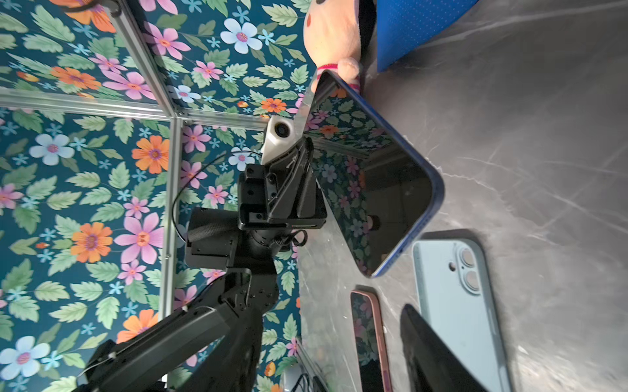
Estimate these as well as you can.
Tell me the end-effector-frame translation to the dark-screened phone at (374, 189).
Right: 2.8 cm, up: 3.1 cm, forward: 5.0 cm.
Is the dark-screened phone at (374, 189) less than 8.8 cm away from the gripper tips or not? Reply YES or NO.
YES.
